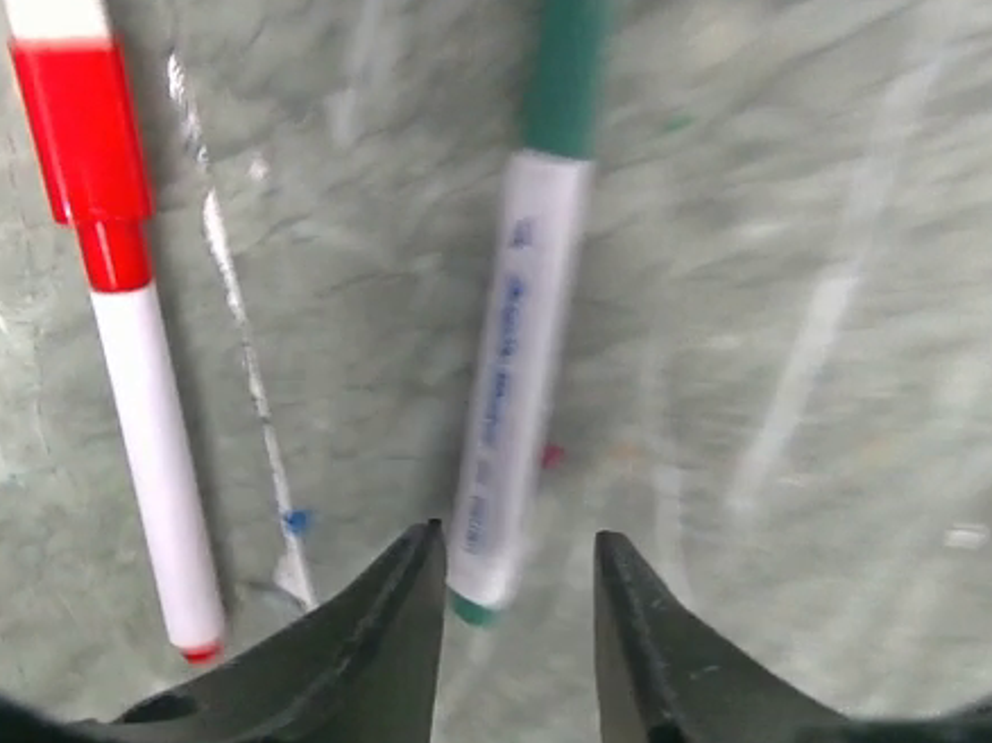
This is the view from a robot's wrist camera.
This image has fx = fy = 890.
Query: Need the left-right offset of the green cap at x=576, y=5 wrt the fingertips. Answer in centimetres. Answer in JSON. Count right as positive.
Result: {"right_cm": 0.8}
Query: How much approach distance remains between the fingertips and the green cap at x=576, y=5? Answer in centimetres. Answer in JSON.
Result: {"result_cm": 6.1}
